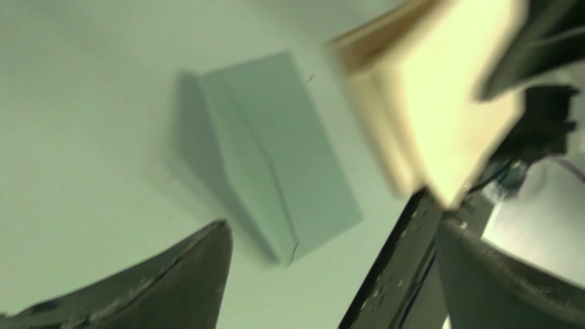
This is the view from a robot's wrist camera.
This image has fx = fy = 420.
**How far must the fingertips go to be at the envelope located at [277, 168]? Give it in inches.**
Roughly 12.5 inches.

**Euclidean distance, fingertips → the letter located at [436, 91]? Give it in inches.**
Roughly 3.4 inches.

